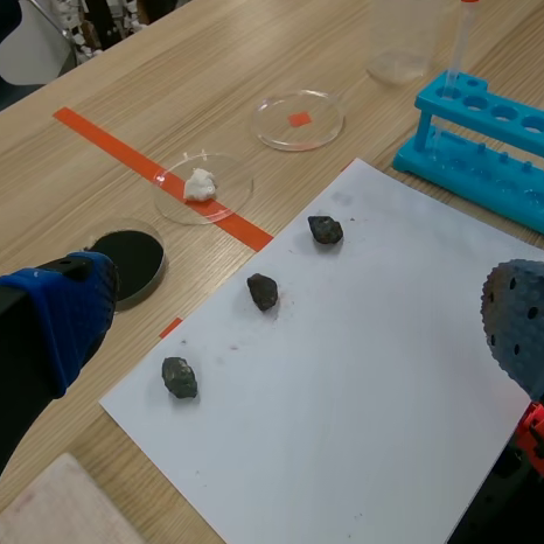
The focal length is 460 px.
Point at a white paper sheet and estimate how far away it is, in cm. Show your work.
Pixel: (372, 416)
Edge pixels: (261, 252), (479, 486)
Apparent size = √((479 - 261)² + (486 - 252)²) = 320 px
Real size ≈ 21.3 cm
Distance from the camera = focal length × real size / apparent size = 460 × 21.3 / 320 = 30.6 cm
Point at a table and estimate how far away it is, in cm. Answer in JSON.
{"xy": [9, 206], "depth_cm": 44.0}
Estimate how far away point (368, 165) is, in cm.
41.4
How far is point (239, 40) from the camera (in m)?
0.572
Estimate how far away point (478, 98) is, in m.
0.343
